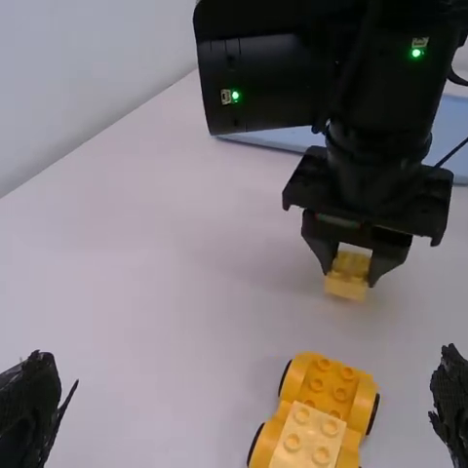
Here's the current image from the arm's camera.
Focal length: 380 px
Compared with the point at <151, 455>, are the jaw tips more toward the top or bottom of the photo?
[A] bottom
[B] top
[B] top
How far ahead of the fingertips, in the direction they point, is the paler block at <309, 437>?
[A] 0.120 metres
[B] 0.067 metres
[B] 0.067 metres
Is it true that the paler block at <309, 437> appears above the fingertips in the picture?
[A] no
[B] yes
[A] no
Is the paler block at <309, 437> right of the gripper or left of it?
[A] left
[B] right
[B] right
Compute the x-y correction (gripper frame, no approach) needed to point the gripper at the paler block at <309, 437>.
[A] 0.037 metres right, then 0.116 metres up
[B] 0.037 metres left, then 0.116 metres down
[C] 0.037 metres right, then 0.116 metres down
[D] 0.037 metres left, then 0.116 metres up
[C] 0.037 metres right, then 0.116 metres down
